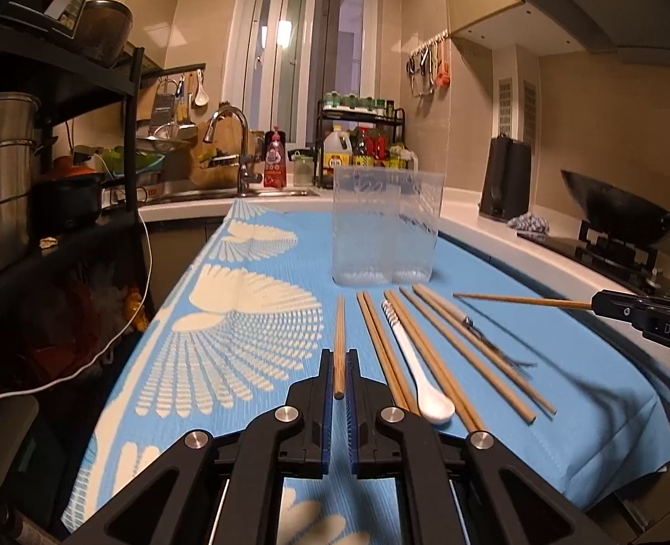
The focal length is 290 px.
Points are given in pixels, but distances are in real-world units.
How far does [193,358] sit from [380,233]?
26.9cm

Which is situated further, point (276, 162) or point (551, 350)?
point (276, 162)

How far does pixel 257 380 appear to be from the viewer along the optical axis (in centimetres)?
20.3

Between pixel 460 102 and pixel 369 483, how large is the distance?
1.183 m

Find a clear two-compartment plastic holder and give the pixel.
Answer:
[387,228]

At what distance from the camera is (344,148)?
118.5 cm

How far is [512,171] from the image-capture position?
2.138 feet

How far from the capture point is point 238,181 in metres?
1.160

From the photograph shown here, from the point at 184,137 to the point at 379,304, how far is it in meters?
1.240

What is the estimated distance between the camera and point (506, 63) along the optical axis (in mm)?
781

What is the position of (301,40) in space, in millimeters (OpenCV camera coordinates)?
(-182, -1236, 1167)

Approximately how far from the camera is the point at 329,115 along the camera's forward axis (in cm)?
116.8

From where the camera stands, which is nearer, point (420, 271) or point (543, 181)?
point (420, 271)

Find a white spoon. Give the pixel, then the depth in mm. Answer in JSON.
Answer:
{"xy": [415, 369], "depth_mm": 216}

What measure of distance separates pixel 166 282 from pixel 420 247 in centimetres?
77.2

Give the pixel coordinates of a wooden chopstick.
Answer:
(340, 336)

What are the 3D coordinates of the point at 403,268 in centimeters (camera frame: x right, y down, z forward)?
(9.5, -0.6, 39.6)

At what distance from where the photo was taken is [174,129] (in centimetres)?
108.0

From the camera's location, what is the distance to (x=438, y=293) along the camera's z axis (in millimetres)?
374

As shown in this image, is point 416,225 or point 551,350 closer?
point 551,350
